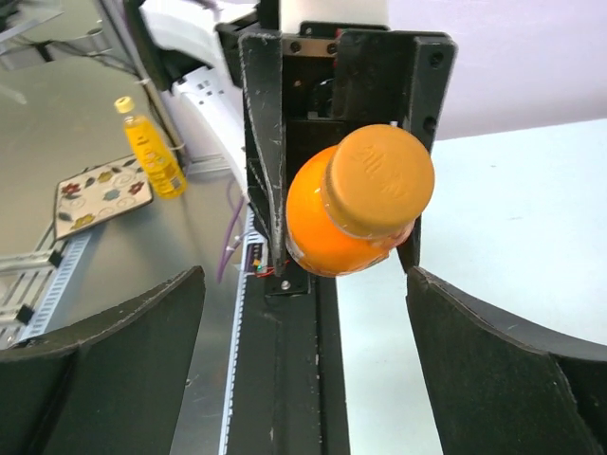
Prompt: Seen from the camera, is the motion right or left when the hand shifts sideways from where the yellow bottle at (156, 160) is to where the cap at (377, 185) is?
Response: right

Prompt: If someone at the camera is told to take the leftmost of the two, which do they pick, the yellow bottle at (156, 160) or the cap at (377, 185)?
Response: the yellow bottle

